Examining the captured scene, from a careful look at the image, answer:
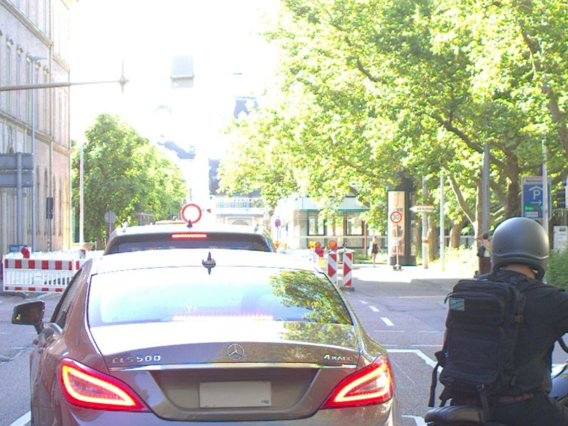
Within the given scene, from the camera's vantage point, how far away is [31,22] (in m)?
76.3

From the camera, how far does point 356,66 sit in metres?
76.2

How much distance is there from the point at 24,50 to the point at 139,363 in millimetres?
66110

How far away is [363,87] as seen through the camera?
7733 centimetres

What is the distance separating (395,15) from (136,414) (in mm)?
66466

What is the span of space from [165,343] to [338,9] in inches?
2562

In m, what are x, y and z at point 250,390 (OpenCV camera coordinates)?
(-0.16, 0.83, 9.67)

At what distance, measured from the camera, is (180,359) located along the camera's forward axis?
31.7ft

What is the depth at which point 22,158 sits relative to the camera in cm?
6472

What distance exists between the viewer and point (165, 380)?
9.73 metres

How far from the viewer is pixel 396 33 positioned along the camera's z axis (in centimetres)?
7111

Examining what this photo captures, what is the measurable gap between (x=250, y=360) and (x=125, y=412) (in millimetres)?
641

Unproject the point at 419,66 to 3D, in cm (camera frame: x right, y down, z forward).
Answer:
(465, -498, 7052)

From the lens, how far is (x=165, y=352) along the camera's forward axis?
31.8 ft

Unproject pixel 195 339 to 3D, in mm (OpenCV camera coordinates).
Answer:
(-420, 598, 9778)

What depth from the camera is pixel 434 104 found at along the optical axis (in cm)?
7170
